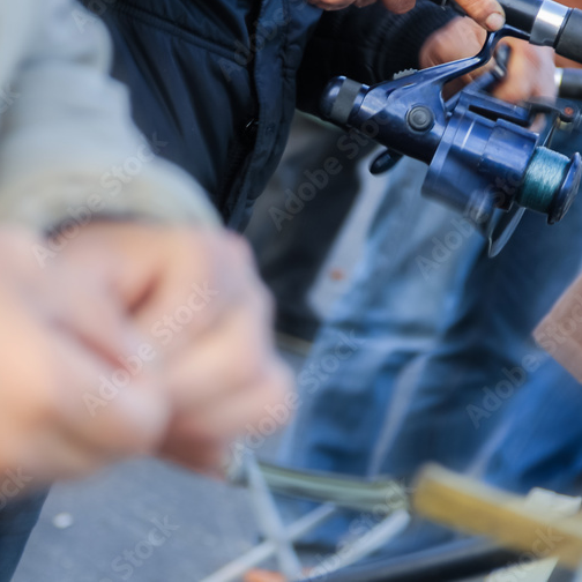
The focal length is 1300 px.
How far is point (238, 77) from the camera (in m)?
0.90
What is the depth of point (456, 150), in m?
0.82
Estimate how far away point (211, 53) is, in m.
0.88
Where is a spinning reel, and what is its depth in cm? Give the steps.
Position in the image: (463, 142)
Edges: (334, 80), (574, 195)
Size in the image = sqrt((574 - 334)^2 + (195 - 80)^2) = 266 px
True size: about 17.1 cm
Depth = focal length * true size / size in the image = 1300 * 17.1 / 266 = 83.6 cm
